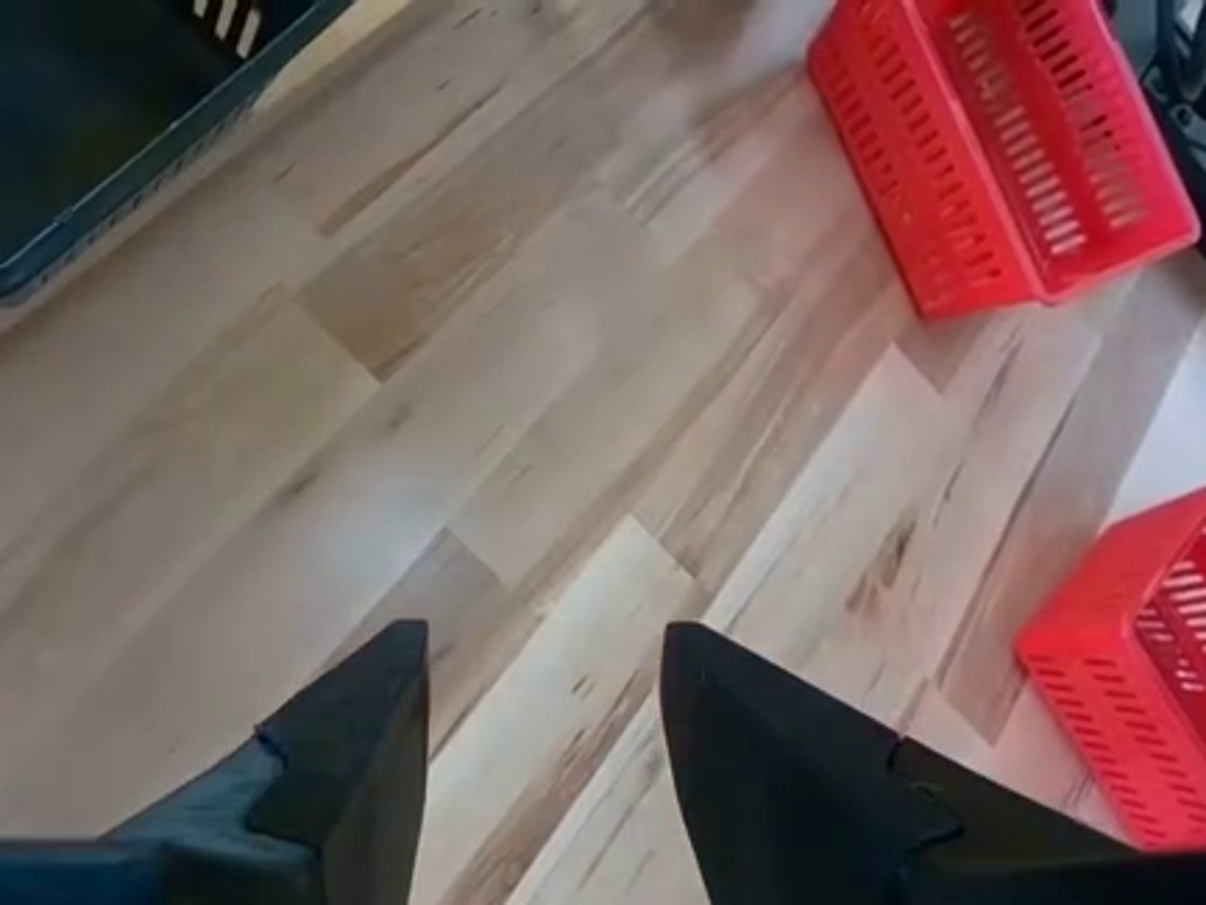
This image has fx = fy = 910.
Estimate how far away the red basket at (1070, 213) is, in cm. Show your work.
Actual span ≈ 12.5 cm
Edge pixels: (866, 190), (1130, 71)
Span in pixels = sqrt((1130 - 866)^2 + (190 - 71)^2) = 290 px
Distance = focal length * actual span / span in pixels = 910 * 12.5 / 290 = 39.2 cm
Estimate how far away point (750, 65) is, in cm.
37.1
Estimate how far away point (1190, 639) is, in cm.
39.9
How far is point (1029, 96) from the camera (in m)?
0.409
